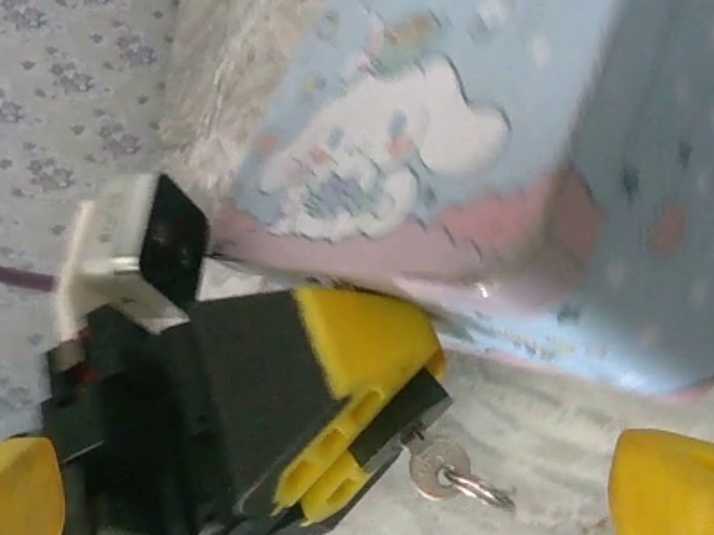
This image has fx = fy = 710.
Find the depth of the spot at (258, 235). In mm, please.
245 millimetres.
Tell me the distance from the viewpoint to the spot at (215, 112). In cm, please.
61.0 centimetres.
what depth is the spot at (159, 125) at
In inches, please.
32.1 inches.
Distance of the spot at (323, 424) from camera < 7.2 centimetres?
Nope.
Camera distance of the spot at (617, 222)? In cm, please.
15.2 centimetres.
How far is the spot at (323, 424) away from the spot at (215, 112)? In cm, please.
48.0 centimetres.
